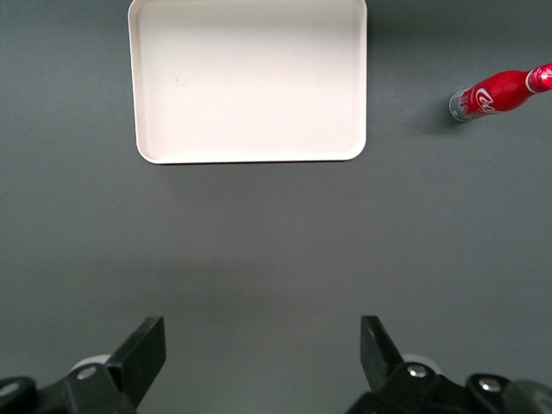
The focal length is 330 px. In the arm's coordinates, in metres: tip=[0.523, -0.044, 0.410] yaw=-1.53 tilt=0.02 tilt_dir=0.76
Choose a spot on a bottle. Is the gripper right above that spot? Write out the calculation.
Bottle: at (498, 94)
Where the gripper would land: (279, 212)
Gap right in the picture ≈ 0.288 m
Gap up in the picture ≈ 0.163 m
Picture right, in the arm's axes = (cos(yaw), sin(yaw)) = (cos(-1.53), sin(-1.53)) = (0.041, -0.999)
Picture up, in the arm's axes = (-sin(yaw), cos(yaw)) = (0.999, 0.041)
Move = gap right · picture right + gap up · picture up = 0.288 · (0.041, -0.999) + 0.163 · (0.999, 0.041) = (0.175, -0.281) m
New position = tip + move = (0.523, -0.044) + (0.175, -0.281) = (0.698, -0.325) m
Distance to move = √(0.175² + (-0.281)²) = 0.331 m
Lined up (within 0.02 m)? 0.331 ≥ 0.02, so no
